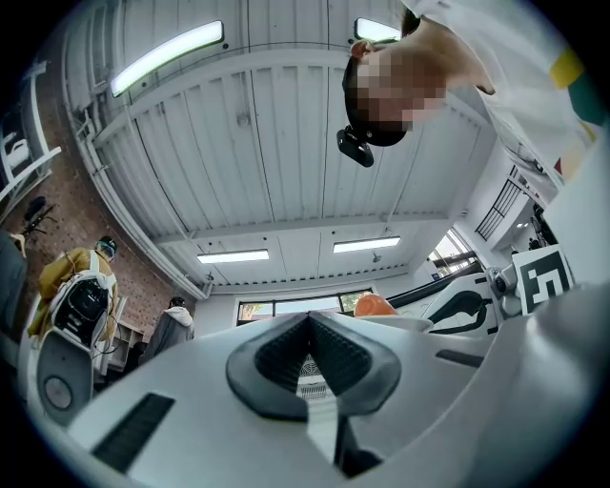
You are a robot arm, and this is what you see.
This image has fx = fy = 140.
The picture puts the point at (x=395, y=321) at a depth of 0.12 m.
The picture puts the point at (x=274, y=264) at a depth of 2.82 m.
The picture puts the point at (x=328, y=250) at a depth of 2.67 m.
The picture puts the point at (x=381, y=208) at a depth of 2.06 m.
The picture puts the point at (x=295, y=229) at a depth of 1.96 m.
The picture puts the point at (x=416, y=241) at a depth of 2.79 m.
The camera sees the point at (x=262, y=203) at a depth of 1.83 m.
